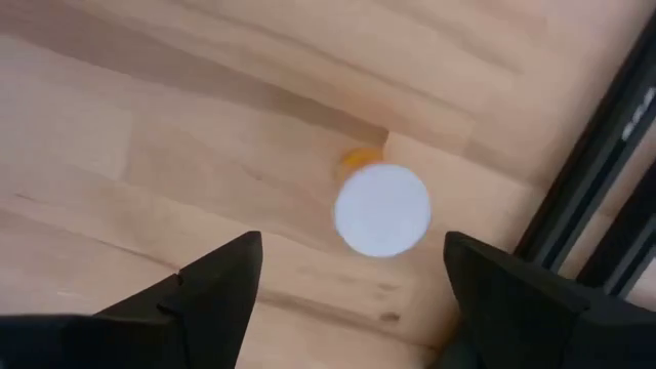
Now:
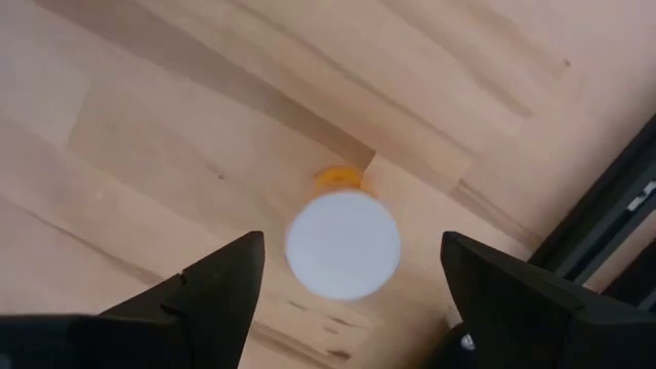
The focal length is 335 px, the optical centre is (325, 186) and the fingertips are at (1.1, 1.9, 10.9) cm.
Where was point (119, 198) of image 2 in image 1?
[177, 215]
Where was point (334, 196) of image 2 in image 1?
[365, 172]
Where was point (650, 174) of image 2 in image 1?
[637, 101]
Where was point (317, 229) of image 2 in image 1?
[360, 200]
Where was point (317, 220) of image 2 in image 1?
[358, 193]
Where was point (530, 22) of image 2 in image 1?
out of view
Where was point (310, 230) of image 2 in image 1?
[354, 202]
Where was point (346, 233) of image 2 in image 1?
[385, 198]
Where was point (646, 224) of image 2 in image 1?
[642, 148]
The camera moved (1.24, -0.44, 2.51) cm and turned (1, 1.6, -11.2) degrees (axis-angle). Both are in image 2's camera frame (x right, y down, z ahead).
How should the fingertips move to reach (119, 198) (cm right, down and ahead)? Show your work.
In image 1: (177, 215)
Lens distortion: small
Corrected for the turn = (177, 215) rotated by (-1, -1.6, 11.2) degrees = (162, 191)
Parallax in x = 162 - 119 = 43 px
Pixels from centre = 162 - 325 = -163 px
Depth = (focal length × move right - pixels from centre × move ahead) / parallax = (335 × 1.24 - (-163) × 2.51) / 43 = (415.4 - (-409.13)) / 43 = 824.53 / 43 = 19.2 cm
Right of the camera = (x - centre x) × depth / focal length = (119 - 325) × 19.2 / 335 = -11.8 cm
Down from the camera = (y - centre y) × depth / focal length = (198 - 186) × 19.2 / 335 = 0.7 cm
Offset = (right, down, depth) - fingertips = (-11.8, 0.7, 19.2) - (1.1, 1.9, 10.9) = (-12.9, -1.2, 8.3) cm
Would closing now pinch that exact spot? no
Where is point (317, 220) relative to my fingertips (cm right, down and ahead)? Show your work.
In image 1: (358, 193)
Lens distortion: small
Corrected for the turn = (358, 193) rotated by (-1, -1.6, 11.2) degrees = (346, 204)
Parallax in x = 346 - 317 = 29 px
Pixels from centre = 346 - 325 = 21 px
Depth = (focal length × move right - pixels from centre × move ahead) / parallax = (335 × 1.24 - 21 × 2.51) / 29 = (415.4 - 52.71) / 29 = 362.69 / 29 = 12.5 cm
Right of the camera = (x - centre x) × depth / focal length = (317 - 325) × 12.5 / 335 = -0.3 cm
Down from the camera = (y - centre y) × depth / focal length = (220 - 186) × 12.5 / 335 = 1.3 cm
Offset = (right, down, depth) - fingertips = (-0.3, 1.3, 12.5) - (1.1, 1.9, 10.9) = (-1.4, -0.6, 1.6) cm
Would closing now pinch that exact spot? no
